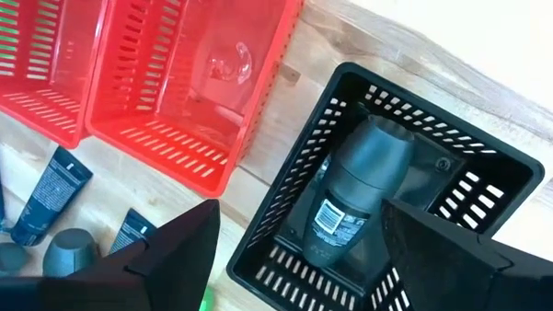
Should the gripper head left in the camera's view if it wants to get sideways closer to the dark grey bottle at [368, 166]?
Answer: no
If one arm comes in from the left edge of the photo and another from the right, which arm is nearer to the dark grey bottle at [368, 166], right or left?
Answer: right
In a list sorted by decreasing x-coordinate, would an object exactly at the image centre come after or before the red basket at [190, 55]?
Answer: before
